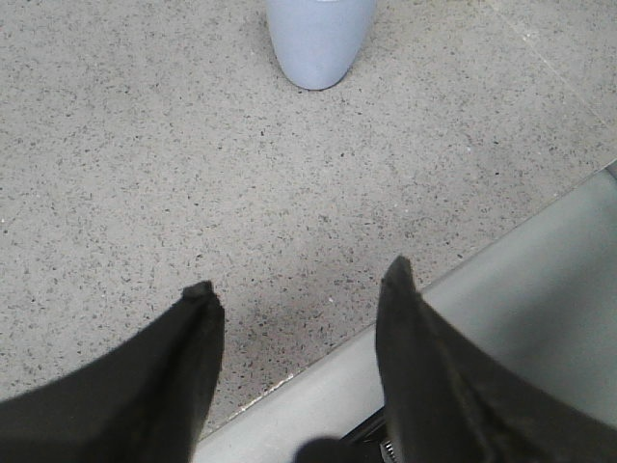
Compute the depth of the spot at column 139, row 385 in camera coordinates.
~0.073 metres
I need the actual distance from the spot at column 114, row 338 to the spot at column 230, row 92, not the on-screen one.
~0.194 metres
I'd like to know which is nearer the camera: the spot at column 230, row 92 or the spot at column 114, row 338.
The spot at column 114, row 338
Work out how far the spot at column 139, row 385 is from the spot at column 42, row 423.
~0.014 metres
